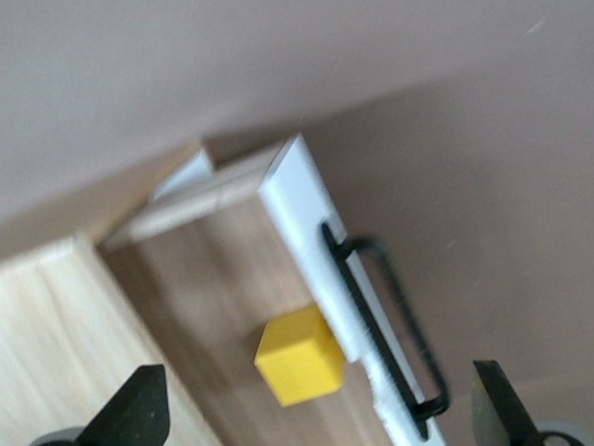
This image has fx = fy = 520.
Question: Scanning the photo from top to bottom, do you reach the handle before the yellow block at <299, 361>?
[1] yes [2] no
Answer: 1

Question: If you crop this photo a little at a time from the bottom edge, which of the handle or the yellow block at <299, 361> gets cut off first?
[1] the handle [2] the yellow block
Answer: 2

